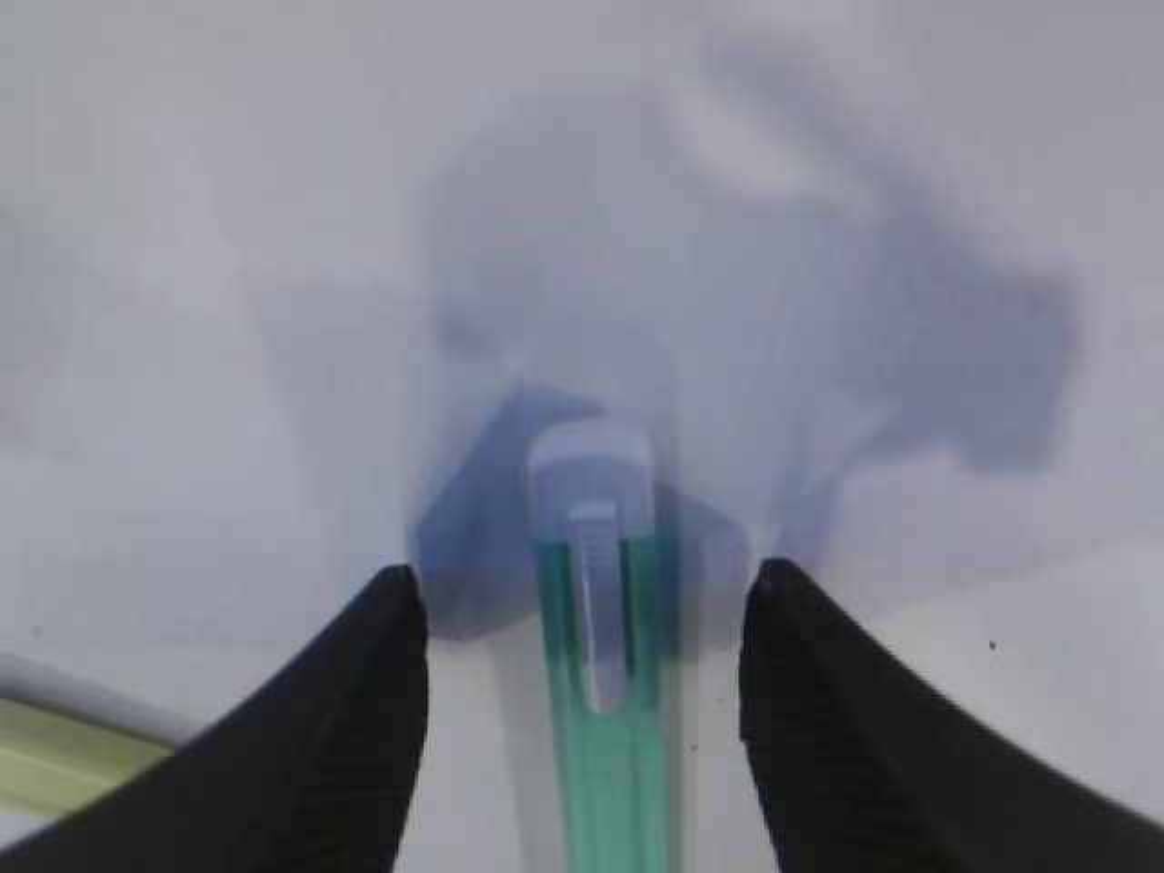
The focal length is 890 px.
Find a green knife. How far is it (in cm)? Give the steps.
Location: (601, 728)
Opposite edges: (545, 651), (663, 642)
Span in pixels = sqrt((663 - 545)^2 + (651 - 642)^2) = 118 px
Physical span ≈ 1.5 cm
Depth = focal length * physical span / span in pixels = 890 * 1.5 / 118 = 11.3 cm
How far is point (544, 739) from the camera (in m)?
0.136
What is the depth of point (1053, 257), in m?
0.103
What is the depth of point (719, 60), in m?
0.095
